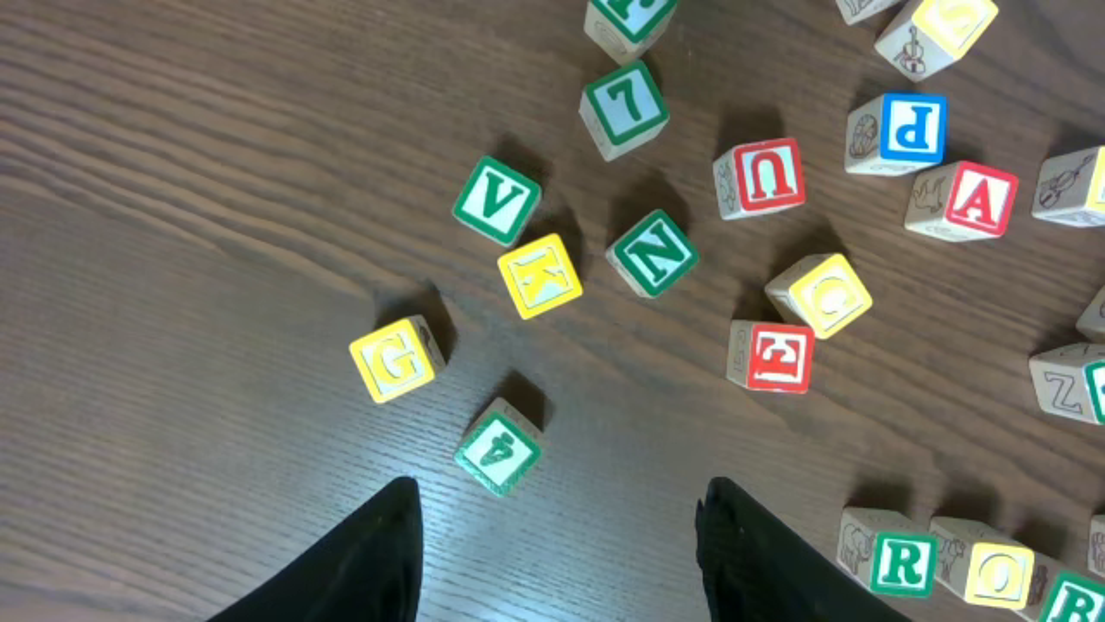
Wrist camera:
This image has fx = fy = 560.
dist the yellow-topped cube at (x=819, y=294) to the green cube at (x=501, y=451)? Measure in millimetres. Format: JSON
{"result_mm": 160}

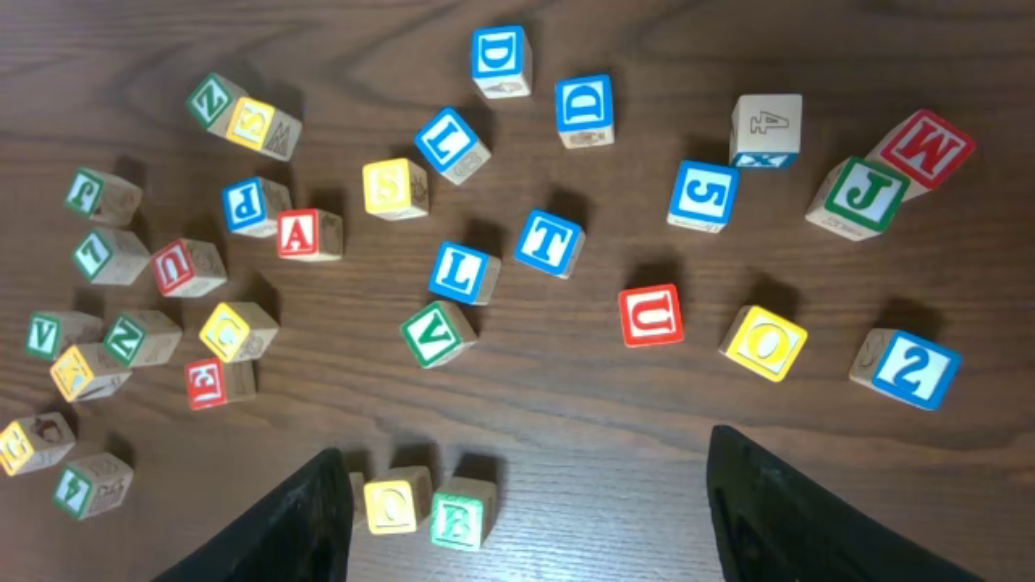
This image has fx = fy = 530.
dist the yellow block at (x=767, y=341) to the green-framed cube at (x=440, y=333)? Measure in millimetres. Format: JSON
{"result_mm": 174}

